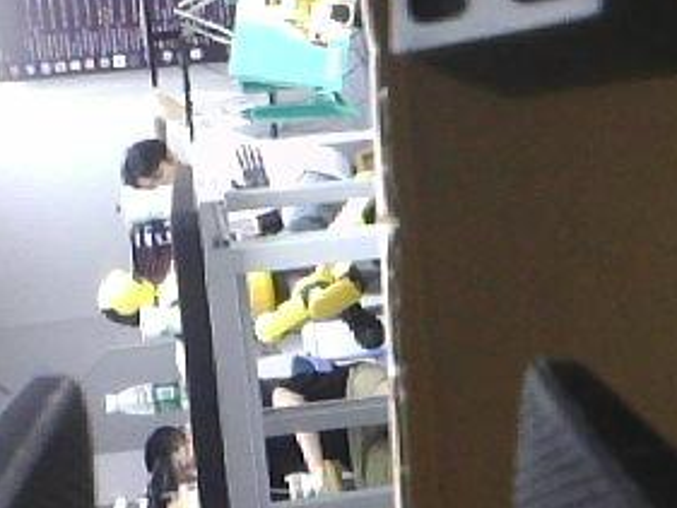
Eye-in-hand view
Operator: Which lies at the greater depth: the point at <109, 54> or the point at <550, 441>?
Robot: The point at <109, 54> is further.
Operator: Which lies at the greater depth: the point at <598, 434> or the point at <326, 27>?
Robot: The point at <326, 27> is further.
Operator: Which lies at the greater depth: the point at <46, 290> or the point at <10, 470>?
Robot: The point at <46, 290> is further.
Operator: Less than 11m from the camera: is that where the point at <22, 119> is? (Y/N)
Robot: Y
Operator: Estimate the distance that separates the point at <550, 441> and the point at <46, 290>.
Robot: approx 5.36m
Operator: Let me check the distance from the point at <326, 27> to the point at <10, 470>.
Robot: Around 3.53m, point to point.
